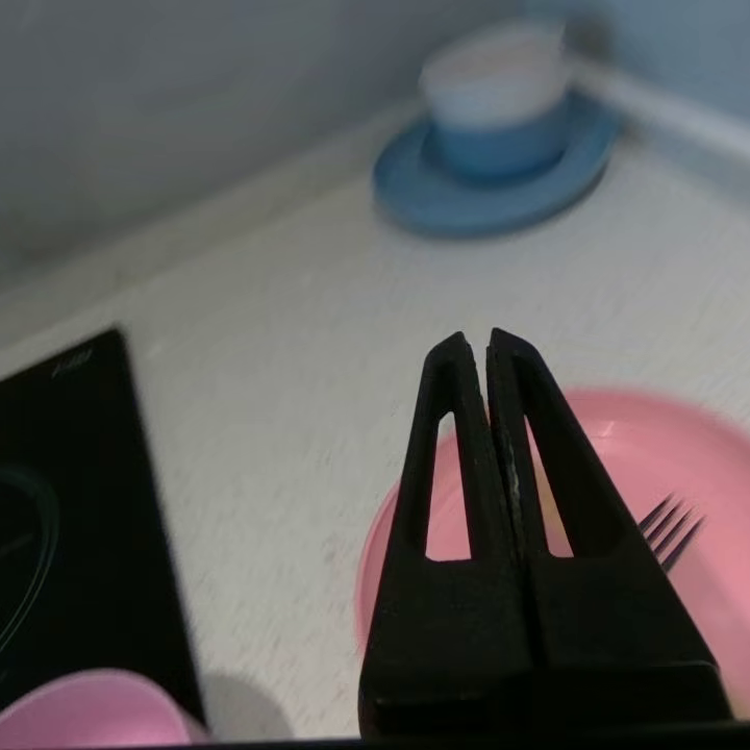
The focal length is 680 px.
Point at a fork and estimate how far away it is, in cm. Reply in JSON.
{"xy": [661, 524], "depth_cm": 31.3}
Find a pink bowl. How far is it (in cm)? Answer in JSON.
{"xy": [101, 706], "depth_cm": 27.1}
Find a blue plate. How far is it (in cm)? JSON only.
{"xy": [444, 204], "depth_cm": 55.1}
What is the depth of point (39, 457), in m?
0.457
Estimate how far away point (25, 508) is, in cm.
42.4
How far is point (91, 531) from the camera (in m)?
0.400
